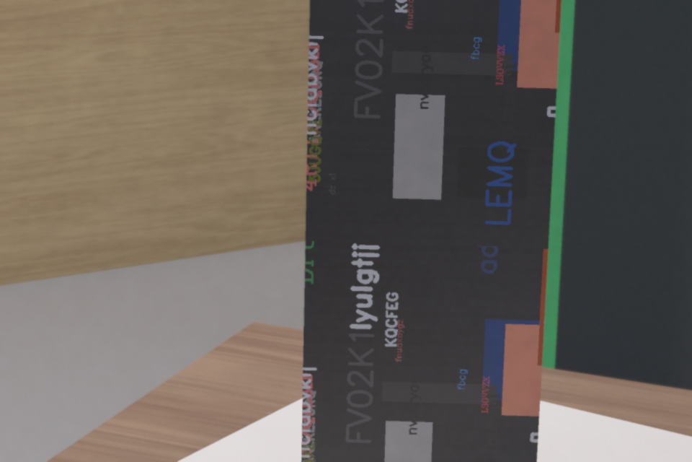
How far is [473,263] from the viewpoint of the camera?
0.574 metres

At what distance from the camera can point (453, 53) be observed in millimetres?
557

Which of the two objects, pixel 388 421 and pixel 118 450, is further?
pixel 118 450

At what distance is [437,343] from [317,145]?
0.222ft

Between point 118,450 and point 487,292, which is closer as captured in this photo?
point 487,292

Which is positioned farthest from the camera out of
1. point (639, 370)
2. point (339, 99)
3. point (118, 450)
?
point (639, 370)

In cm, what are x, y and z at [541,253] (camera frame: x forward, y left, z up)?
(57.3, -5.5, -0.6)

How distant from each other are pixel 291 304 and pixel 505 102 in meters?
2.726

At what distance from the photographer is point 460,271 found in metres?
0.574

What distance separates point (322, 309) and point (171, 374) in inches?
94.23

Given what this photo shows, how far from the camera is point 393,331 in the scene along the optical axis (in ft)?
1.902

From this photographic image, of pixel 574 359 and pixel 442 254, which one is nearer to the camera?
pixel 442 254

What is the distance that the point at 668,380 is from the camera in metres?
2.678

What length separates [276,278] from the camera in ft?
11.211

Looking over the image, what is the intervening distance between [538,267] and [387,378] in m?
0.054

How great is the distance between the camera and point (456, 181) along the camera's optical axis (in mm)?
567

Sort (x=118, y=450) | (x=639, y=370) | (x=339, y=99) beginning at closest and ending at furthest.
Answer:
(x=339, y=99) < (x=118, y=450) < (x=639, y=370)

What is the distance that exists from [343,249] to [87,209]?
2.851 metres

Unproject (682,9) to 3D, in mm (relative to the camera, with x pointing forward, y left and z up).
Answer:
(2549, -424, 280)

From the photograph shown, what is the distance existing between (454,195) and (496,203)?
1.2 cm

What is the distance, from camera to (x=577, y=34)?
261.0cm

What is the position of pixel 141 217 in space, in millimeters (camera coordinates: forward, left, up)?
(3449, 349, 23)

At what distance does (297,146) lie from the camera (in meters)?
3.579
